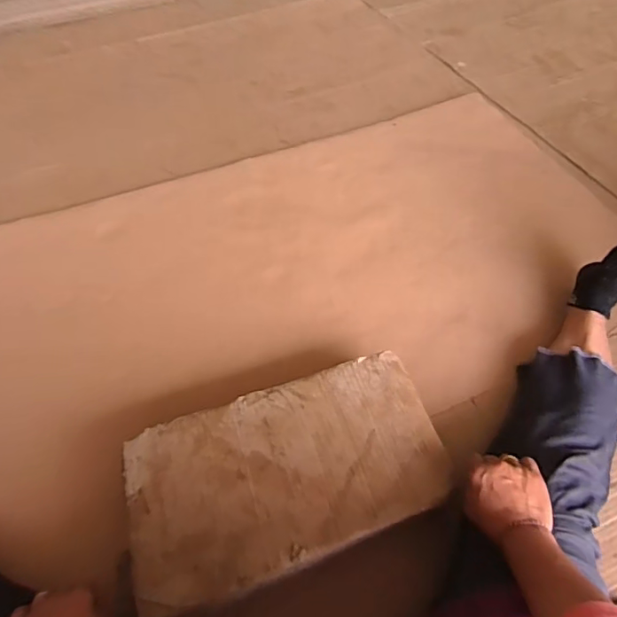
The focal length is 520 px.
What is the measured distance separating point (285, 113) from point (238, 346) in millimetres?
666

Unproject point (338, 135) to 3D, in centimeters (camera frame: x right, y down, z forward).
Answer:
(7.1, -40.5, 118.3)

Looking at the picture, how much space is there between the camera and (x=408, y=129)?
1.145 m

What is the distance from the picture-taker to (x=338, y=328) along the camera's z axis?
2.867ft

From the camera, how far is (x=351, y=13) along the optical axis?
1.501m

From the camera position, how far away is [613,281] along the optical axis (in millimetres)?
700

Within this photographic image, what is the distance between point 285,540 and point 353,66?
1.192m

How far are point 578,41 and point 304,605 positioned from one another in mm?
1467

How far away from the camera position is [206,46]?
1.464 meters

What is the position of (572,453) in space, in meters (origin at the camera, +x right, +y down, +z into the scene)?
(0.315, 0.172, 0.602)

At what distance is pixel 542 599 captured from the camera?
0.433 m

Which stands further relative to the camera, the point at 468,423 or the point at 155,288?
the point at 155,288

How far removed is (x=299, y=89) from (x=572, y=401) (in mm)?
1021

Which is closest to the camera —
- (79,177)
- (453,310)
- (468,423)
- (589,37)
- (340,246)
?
(468,423)

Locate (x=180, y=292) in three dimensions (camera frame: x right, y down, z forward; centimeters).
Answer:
(-21.4, -3.1, 91.1)

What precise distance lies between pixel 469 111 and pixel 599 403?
2.495 ft

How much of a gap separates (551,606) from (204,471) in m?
0.400

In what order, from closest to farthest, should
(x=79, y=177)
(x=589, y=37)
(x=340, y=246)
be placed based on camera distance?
(x=340, y=246), (x=79, y=177), (x=589, y=37)

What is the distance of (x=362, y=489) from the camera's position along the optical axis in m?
0.623

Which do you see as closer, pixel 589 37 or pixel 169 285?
pixel 169 285

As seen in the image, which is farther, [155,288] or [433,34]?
[433,34]

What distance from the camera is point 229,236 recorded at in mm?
985

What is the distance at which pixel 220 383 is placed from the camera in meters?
0.859
